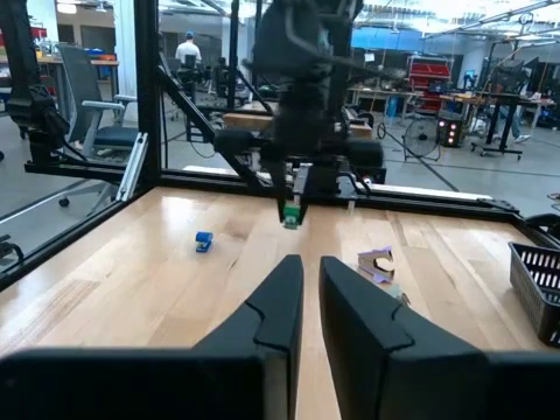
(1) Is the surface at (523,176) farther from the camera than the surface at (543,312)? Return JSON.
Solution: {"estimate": true}
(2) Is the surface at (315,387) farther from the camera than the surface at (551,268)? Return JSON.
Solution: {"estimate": false}
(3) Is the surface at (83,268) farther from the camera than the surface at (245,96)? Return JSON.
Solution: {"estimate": false}
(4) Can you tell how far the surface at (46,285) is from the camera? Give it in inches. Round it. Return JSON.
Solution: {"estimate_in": 17}
